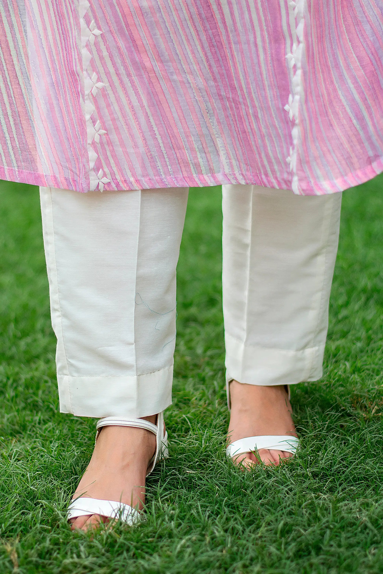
Before I do anything, I need to know how wide the white sandal at (115,506) is. Round it.
Answer:
The width across the white sandal at (115,506) works out to 8 cm.
In the real world, how long is the trouser cuff at (116,394)? Round it.
Answer:
The longest side of the trouser cuff at (116,394) is approximately 15 cm.
